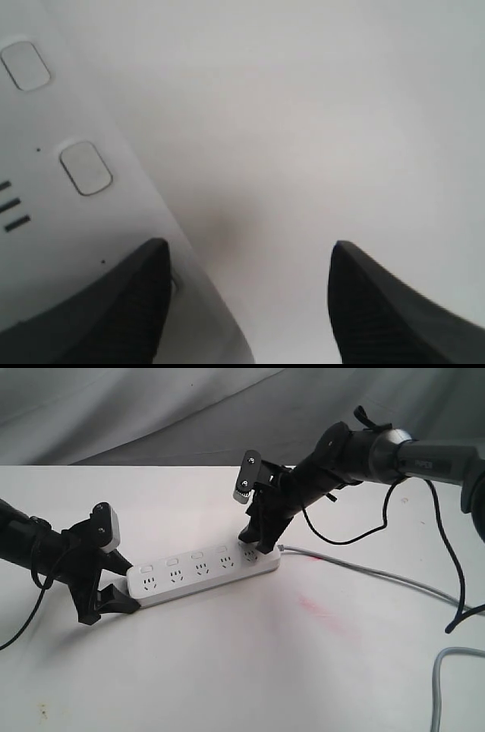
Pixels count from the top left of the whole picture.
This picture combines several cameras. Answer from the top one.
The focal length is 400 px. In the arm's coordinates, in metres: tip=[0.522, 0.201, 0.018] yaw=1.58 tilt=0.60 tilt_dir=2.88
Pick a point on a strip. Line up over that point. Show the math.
Strip: pixel (59, 244)
Where the gripper would land: (231, 284)
Offset right in the picture ≈ -0.056 m
Offset up in the picture ≈ 0.012 m
Picture right, in the arm's axes = (cos(yaw), sin(yaw)) = (cos(1.58), sin(1.58)) = (-0.009, 1.000)
Picture up, in the arm's axes = (-sin(yaw), cos(yaw)) = (-1.000, -0.009)
Move = offset right × picture right + offset up × picture up = -0.056 × (-0.009, 1.000) + 0.012 × (-1.000, -0.009) = (-0.011, -0.056) m
New position = tip + move = (0.522, 0.201) + (-0.011, -0.056) = (0.511, 0.145) m
Distance to move = √((-0.011)² + (-0.056)²) = 0.057 m
Lined up to begin with (within 0.02 m)? 0.057 ≥ 0.02, so no
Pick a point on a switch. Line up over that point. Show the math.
Switch: pixel (87, 168)
Where the gripper would land: (231, 284)
Offset right in the picture ≈ -0.051 m
Offset up in the picture ≈ 0.035 m
Picture right, in the arm's axes = (cos(yaw), sin(yaw)) = (cos(1.58), sin(1.58)) = (-0.009, 1.000)
Picture up, in the arm's axes = (-sin(yaw), cos(yaw)) = (-1.000, -0.009)
Move = offset right × picture right + offset up × picture up = -0.051 × (-0.009, 1.000) + 0.035 × (-1.000, -0.009) = (-0.035, -0.051) m
New position = tip + move = (0.522, 0.201) + (-0.035, -0.051) = (0.487, 0.150) m
Distance to move = √((-0.035)² + (-0.051)²) = 0.062 m
Lined up to begin with (within 0.02 m)? 0.062 ≥ 0.02, so no
